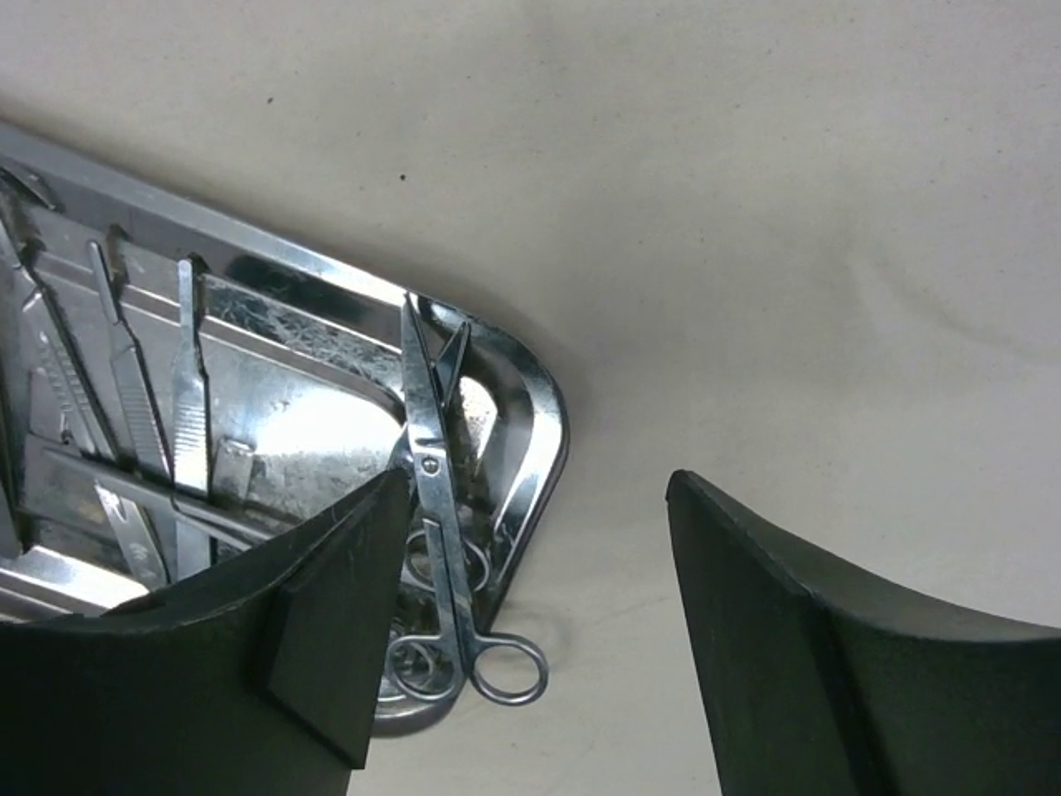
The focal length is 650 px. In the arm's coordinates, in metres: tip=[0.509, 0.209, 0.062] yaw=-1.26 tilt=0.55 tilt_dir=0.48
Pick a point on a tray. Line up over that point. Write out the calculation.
Tray: pixel (300, 327)
Going straight down, the gripper lands at: (553, 425)
Gap right in the picture ≈ -0.072 m
Gap up in the picture ≈ 0.027 m
Picture right, in the arm's axes = (cos(yaw), sin(yaw)) = (cos(-1.26), sin(-1.26)) = (0.306, -0.952)
Picture up, in the arm's axes = (-sin(yaw), cos(yaw)) = (0.952, 0.306)
Move = gap right × picture right + gap up × picture up = -0.072 × (0.306, -0.952) + 0.027 × (0.952, 0.306) = (0.004, 0.077) m
Goal = tip + move = (0.509, 0.209) + (0.004, 0.077) = (0.513, 0.286) m
Distance to move = √(0.004² + 0.077²) = 0.077 m
Lined up before the move (within 0.02 m)? 0.077 ≥ 0.02, so no
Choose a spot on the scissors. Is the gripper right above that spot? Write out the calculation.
Scissors: pixel (458, 639)
Going straight down, the gripper lands at: (553, 425)
Gap right in the picture ≈ -0.032 m
Gap up in the picture ≈ -0.078 m
Picture right, in the arm's axes = (cos(yaw), sin(yaw)) = (cos(-1.26), sin(-1.26)) = (0.306, -0.952)
Picture up, in the arm's axes = (-sin(yaw), cos(yaw)) = (0.952, 0.306)
Move = gap right × picture right + gap up × picture up = -0.032 × (0.306, -0.952) + (-0.078) × (0.952, 0.306) = (-0.084, 0.007) m
Goal = tip + move = (0.509, 0.209) + (-0.084, 0.007) = (0.425, 0.216) m
Distance to move = √((-0.084)² + 0.007²) = 0.084 m
Lined up (within 0.02 m)? 0.084 ≥ 0.02, so no
